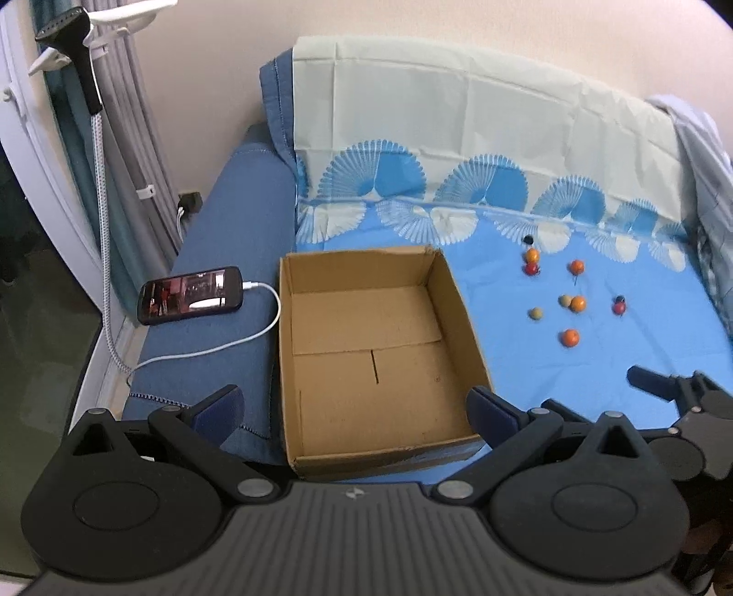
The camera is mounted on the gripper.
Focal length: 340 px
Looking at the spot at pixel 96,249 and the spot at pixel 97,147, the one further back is the spot at pixel 96,249.
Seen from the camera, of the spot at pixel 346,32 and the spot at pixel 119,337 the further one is the spot at pixel 119,337.
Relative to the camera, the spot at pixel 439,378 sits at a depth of 0.54m.
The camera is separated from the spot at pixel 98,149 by 0.51m.
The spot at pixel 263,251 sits 0.56m from the camera.
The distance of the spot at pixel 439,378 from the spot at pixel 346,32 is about 0.83m.
